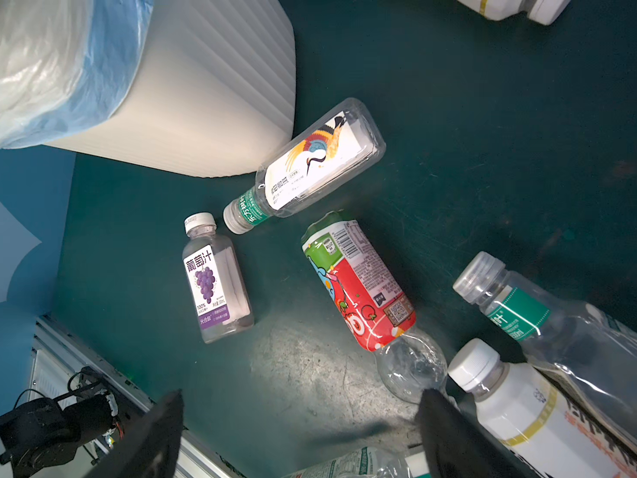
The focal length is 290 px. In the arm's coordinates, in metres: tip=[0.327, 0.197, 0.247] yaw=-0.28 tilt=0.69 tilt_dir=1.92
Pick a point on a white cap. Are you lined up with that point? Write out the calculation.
White cap: at (474, 362)
Spot straight below the gripper: (382, 327)
Error right in the image ≈ 0.070 m
Error up in the image ≈ -0.022 m
Image right, in the arm's axes = (cos(yaw), sin(yaw)) = (cos(-0.28), sin(-0.28)) = (0.961, -0.276)
Image up, in the arm's axes = (-sin(yaw), cos(yaw)) = (0.276, 0.961)
Move = error right × image right + error up × image up = 0.070 × (0.961, -0.276) + (-0.022) × (0.276, 0.961) = (0.061, -0.040) m
Target = tip + move = (0.327, 0.197) + (0.061, -0.040) = (0.388, 0.157) m
Distance to move = √(0.061² + (-0.040)²) = 0.073 m
Lined up (within 0.02 m)? 0.073 ≥ 0.02, so no
